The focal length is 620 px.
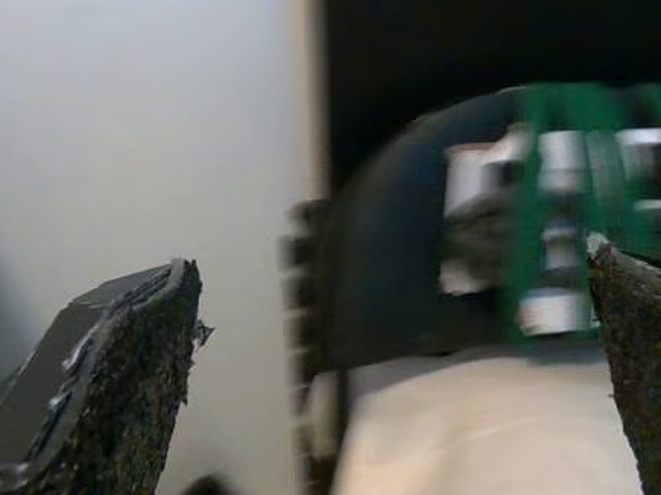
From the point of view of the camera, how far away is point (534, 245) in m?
0.375

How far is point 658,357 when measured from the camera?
0.083 m

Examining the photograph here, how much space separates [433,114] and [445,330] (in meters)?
0.147

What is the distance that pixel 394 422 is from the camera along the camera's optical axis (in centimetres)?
42.7

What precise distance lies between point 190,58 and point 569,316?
0.373 metres

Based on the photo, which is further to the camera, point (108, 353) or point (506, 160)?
point (506, 160)

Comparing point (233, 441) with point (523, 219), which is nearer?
point (523, 219)

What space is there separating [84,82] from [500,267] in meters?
0.393

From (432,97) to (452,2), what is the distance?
0.067 m

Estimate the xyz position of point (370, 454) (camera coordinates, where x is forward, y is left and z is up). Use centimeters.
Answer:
(41.5, -2.6, -13.7)

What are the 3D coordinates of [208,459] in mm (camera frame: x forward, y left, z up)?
(830, 161, -281)

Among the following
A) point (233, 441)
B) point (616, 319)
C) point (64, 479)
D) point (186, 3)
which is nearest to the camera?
point (64, 479)

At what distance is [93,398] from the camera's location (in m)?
0.067

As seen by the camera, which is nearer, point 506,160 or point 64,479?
point 64,479

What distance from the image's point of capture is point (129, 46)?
0.523m

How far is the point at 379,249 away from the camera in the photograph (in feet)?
1.363

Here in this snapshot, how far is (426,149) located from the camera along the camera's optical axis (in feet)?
1.320

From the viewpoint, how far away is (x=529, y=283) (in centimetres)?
38.2

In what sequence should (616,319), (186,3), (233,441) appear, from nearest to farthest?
(616,319)
(186,3)
(233,441)

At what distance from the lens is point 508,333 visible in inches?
16.10

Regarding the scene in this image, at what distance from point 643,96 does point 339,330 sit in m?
0.255

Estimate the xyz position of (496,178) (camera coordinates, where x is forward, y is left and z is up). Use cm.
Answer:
(37.9, -10.2, 4.3)

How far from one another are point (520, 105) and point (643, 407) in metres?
0.338
